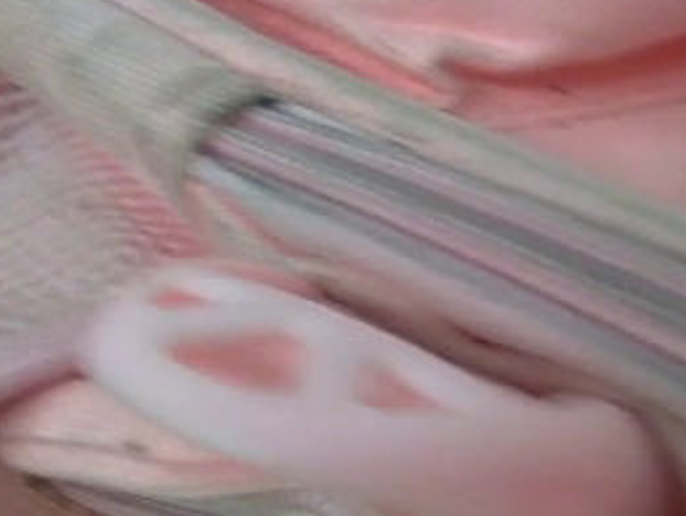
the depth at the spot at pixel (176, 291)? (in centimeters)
Looks like 7.2 centimeters.
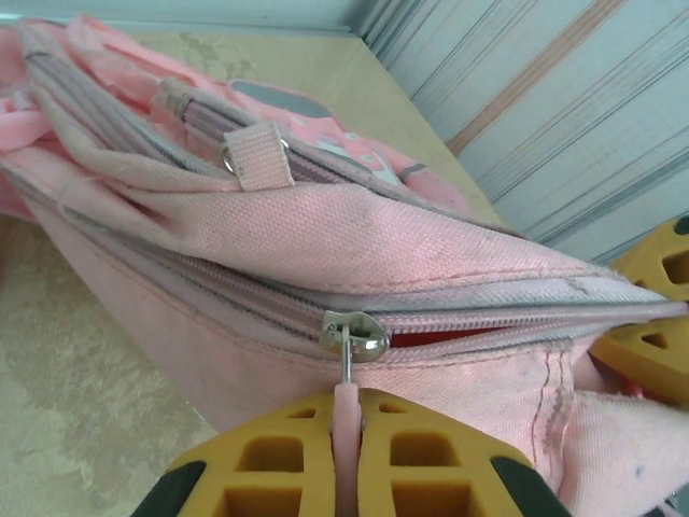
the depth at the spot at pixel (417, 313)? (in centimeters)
Looks like 8.9 centimeters.
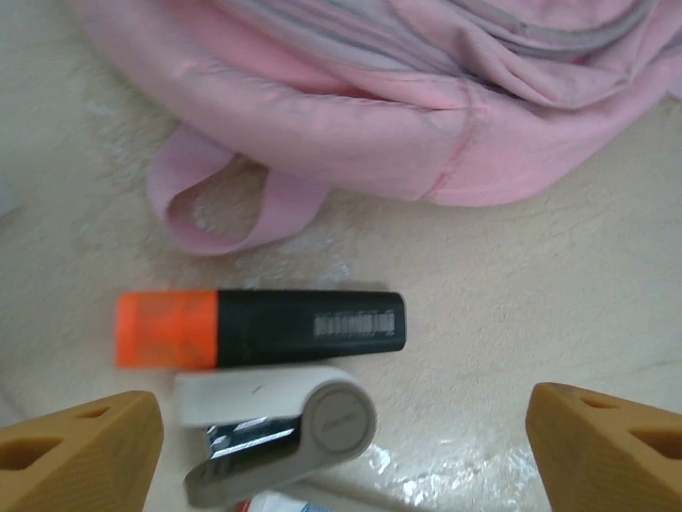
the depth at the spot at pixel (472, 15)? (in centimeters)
Looks like 13.4 centimeters.
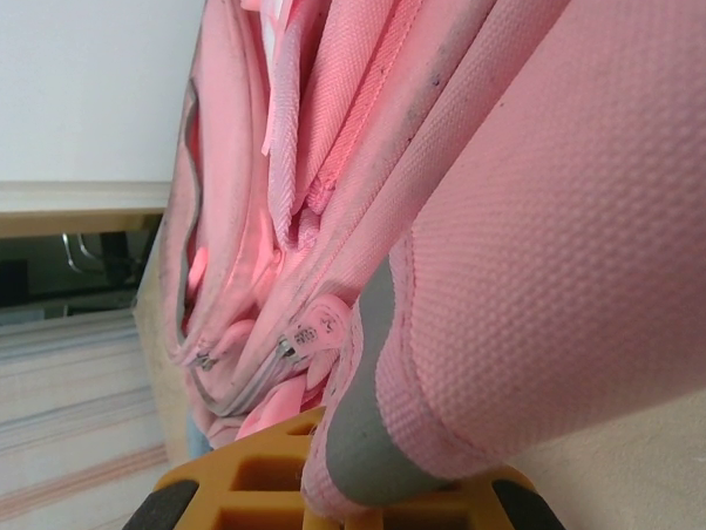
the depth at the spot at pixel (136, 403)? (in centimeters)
Looks like 78.5 centimeters.
